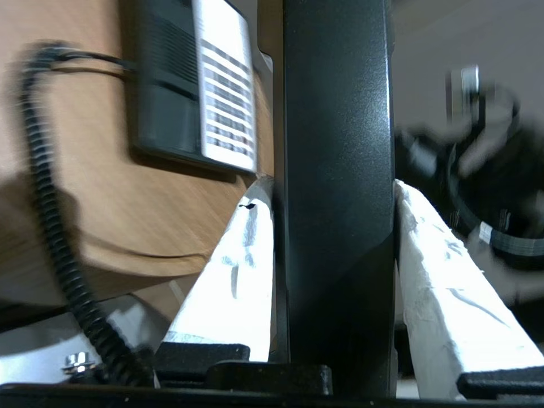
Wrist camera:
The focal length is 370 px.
Estimate depth: the handset near (338, 113).

~3.8 in.

Estimate depth: the spot at (356, 255).

~3.7 in.

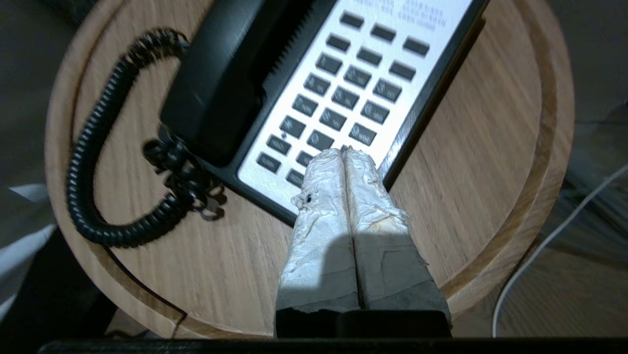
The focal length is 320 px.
Estimate depth: the spot at (416, 86).

~7.2 in.

Estimate depth: the keys near (344, 93).

~7.5 in.

